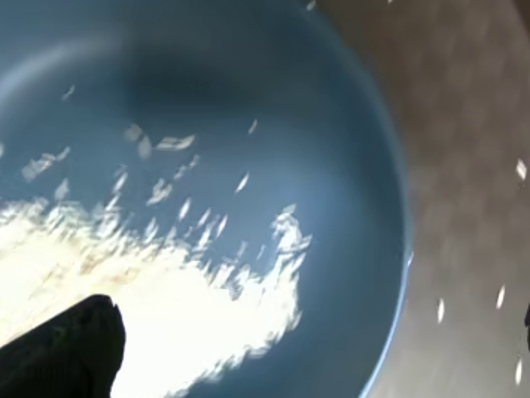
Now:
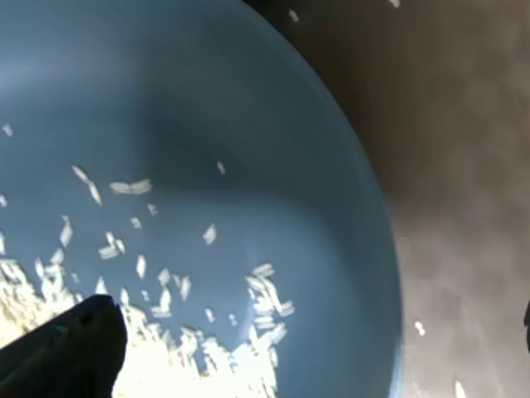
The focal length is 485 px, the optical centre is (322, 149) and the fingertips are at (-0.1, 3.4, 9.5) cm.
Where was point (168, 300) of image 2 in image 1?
[210, 234]
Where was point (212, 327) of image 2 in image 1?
[245, 257]
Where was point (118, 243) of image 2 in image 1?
[168, 187]
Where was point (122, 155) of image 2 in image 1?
[162, 114]
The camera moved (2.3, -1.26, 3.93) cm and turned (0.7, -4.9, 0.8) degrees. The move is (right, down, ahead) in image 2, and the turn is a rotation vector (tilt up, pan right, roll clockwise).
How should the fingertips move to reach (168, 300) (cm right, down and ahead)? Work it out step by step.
Match in image 1: (210, 234)
Lens distortion: small
Corrected for the turn = (210, 234) rotated by (-0.7, 4.9, -0.8) degrees = (254, 240)
Parallax in x = 254 - 168 = 86 px
Pixels from centre = 254 - 322 = -68 px
Depth = (focal length × move right - pixels from centre × move ahead) / parallax = (485 × 2.3 - (-68) × 3.93) / 86 = (1115.5 - (-267.24)) / 86 = 1382.74 / 86 = 16.1 cm
Right of the camera = (x - centre x) × depth / focal length = (168 - 322) × 16.1 / 485 = -5.1 cm
Down from the camera = (y - centre y) × depth / focal length = (300 - 149) × 16.1 / 485 = 5.0 cm
Offset = (right, down, depth) - fingertips = (-5.1, 5.0, 16.1) - (-0.1, 3.4, 9.5) = (-5.0, 1.6, 6.6) cm
Would the fingertips close on that exact spot? no
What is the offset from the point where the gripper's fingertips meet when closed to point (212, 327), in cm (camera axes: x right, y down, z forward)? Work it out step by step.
Match in image 1: (245, 257)
Lens distortion: small
Corrected for the turn = (245, 257) rotated by (-0.7, 4.9, -0.8) degrees = (288, 263)
Parallax in x = 288 - 212 = 76 px
Pixels from centre = 288 - 322 = -34 px
Depth = (focal length × move right - pixels from centre × move ahead) / parallax = (485 × 2.3 - (-34) × 3.93) / 76 = (1115.5 - (-133.62)) / 76 = 1249.12 / 76 = 16.4 cm
Right of the camera = (x - centre x) × depth / focal length = (212 - 322) × 16.4 / 485 = -3.7 cm
Down from the camera = (y - centre y) × depth / focal length = (327 - 149) × 16.4 / 485 = 6.0 cm
Offset = (right, down, depth) - fingertips = (-3.7, 6.0, 16.4) - (-0.1, 3.4, 9.5) = (-3.6, 2.6, 6.9) cm
Would the fingertips close on that exact spot? no
